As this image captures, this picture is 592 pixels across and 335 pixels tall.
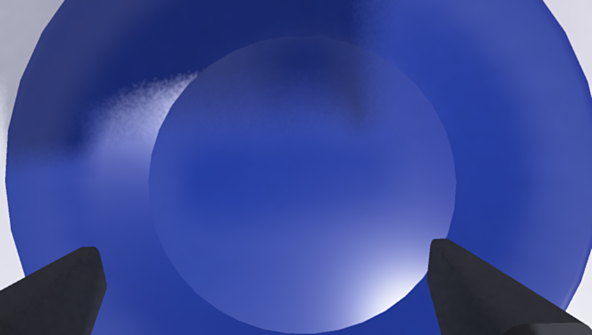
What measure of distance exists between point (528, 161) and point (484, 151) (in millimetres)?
15

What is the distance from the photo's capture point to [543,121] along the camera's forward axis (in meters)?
0.172

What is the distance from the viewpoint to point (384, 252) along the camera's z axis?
0.196 meters

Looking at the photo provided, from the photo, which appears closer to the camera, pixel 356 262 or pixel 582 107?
pixel 582 107

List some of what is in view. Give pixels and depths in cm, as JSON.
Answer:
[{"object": "plate", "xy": [299, 158], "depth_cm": 18.9}]

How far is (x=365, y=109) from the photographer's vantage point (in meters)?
0.185

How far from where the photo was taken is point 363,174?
19.0cm

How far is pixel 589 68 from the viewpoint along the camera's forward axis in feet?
0.605

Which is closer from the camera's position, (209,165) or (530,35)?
(530,35)

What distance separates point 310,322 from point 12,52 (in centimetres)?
15.3

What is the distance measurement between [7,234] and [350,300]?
5.48 inches

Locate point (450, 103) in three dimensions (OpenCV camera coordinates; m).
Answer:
(0.056, -0.023, 0.182)

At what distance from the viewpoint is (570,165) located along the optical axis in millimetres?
172

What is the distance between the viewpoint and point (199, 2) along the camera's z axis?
170 millimetres

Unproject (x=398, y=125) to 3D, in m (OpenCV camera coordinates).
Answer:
(0.038, -0.016, 0.186)

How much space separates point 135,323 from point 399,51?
14.2 cm

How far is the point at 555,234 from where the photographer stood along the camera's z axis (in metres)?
0.179

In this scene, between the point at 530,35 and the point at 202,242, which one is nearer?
the point at 530,35
